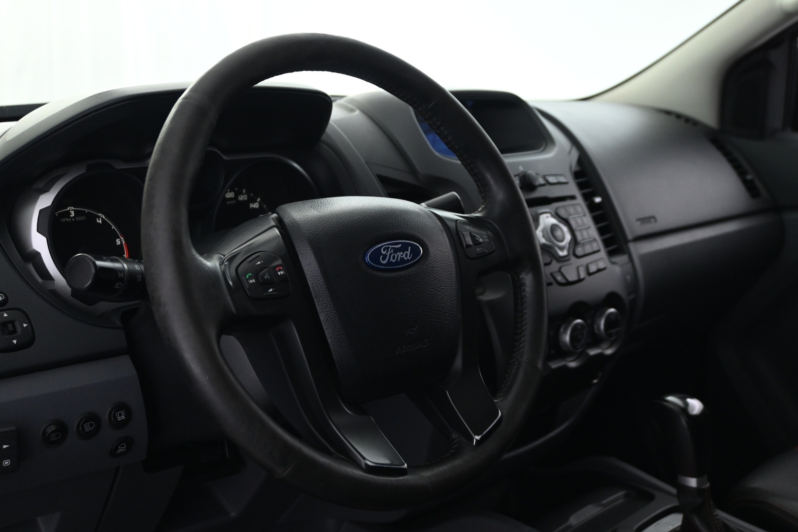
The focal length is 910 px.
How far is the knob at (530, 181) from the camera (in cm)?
105.8
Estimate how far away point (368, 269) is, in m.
0.683
